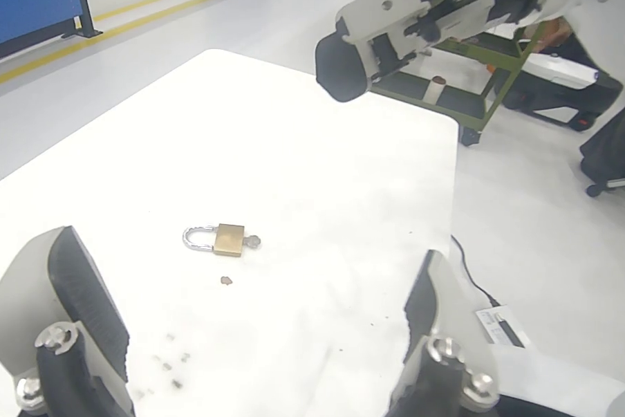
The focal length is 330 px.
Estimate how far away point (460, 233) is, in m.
1.343
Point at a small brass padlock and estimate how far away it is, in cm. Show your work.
Position in the image: (231, 238)
Edge pixels: (183, 234), (260, 243)
Size in pixels = sqrt((260 - 183)^2 + (243 - 234)^2) = 78 px
Physical size: about 9.6 cm
Distance = focal length * physical size / size in pixels = 330 * 9.6 / 78 = 40.6 cm
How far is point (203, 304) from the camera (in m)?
0.350
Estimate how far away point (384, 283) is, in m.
0.396
